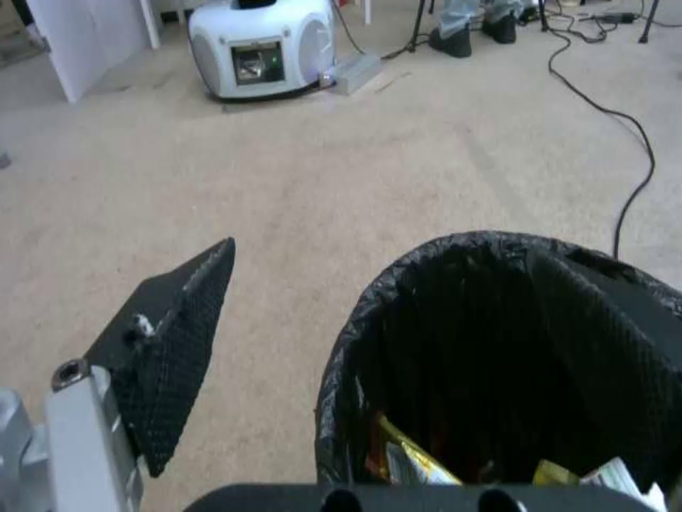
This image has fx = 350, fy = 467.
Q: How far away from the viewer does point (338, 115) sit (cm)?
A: Its depth is about 105.8 cm.
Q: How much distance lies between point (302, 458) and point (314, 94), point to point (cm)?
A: Straight line: 96.8 cm.
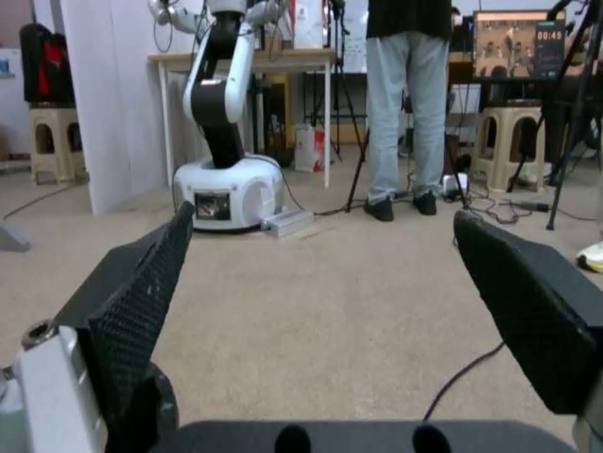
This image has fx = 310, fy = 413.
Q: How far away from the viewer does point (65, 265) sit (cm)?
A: Its depth is about 111.0 cm.
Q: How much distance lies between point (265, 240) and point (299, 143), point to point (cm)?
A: Straight line: 113.5 cm.
